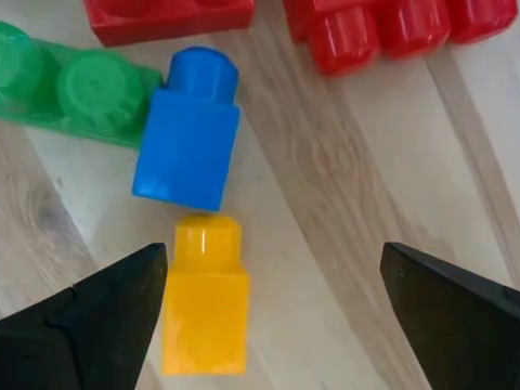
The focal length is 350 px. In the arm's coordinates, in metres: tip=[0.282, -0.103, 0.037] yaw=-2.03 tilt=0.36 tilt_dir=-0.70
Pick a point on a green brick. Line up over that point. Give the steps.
Green brick: at (51, 80)
Going straight down, the gripper lands at: (261, 240)
Offset right in the picture: about -0.074 m
Offset up in the picture: about 0.058 m
Picture right, in the arm's axes = (cos(yaw), sin(yaw)) = (cos(-2.03), sin(-2.03)) = (-0.443, -0.896)
Picture up, in the arm's axes = (-sin(yaw), cos(yaw)) = (0.896, -0.443)
Move = offset right * picture right + offset up * picture up = -0.074 * (-0.443, -0.896) + 0.058 * (0.896, -0.443) = (0.085, 0.041) m
Goal = tip + move = (0.282, -0.103) + (0.085, 0.041) = (0.367, -0.062) m
Distance to move = sqrt(0.085^2 + 0.041^2) = 0.094 m
Lined up already (within 0.02 m)? 0.094 >= 0.02, so no
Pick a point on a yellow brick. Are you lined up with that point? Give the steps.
Yellow brick: at (206, 293)
Going straight down, the gripper lands at: (261, 240)
Offset right in the picture: about -0.024 m
Offset up in the picture: about -0.015 m
Picture right, in the arm's axes = (cos(yaw), sin(yaw)) = (cos(-2.03), sin(-2.03)) = (-0.443, -0.896)
Picture up, in the arm's axes = (-sin(yaw), cos(yaw)) = (0.896, -0.443)
Move = offset right * picture right + offset up * picture up = -0.024 * (-0.443, -0.896) + (-0.015) * (0.896, -0.443) = (-0.003, 0.028) m
Goal = tip + move = (0.282, -0.103) + (-0.003, 0.028) = (0.279, -0.075) m
Distance to move = sqrt((-0.003)^2 + 0.028^2) = 0.028 m
Lined up (within 0.02 m)? 0.028 >= 0.02, so no
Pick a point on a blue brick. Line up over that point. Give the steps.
Blue brick: at (187, 129)
Going straight down, the gripper lands at: (261, 240)
Offset right in the picture: about -0.030 m
Offset up in the picture: about 0.042 m
Picture right, in the arm's axes = (cos(yaw), sin(yaw)) = (cos(-2.03), sin(-2.03)) = (-0.443, -0.896)
Picture up, in the arm's axes = (-sin(yaw), cos(yaw)) = (0.896, -0.443)
Move = offset right * picture right + offset up * picture up = -0.030 * (-0.443, -0.896) + 0.042 * (0.896, -0.443) = (0.051, 0.008) m
Goal = tip + move = (0.282, -0.103) + (0.051, 0.008) = (0.333, -0.095) m
Distance to move = sqrt(0.051^2 + 0.008^2) = 0.052 m
Lined up already (within 0.02 m)? 0.052 >= 0.02, so no
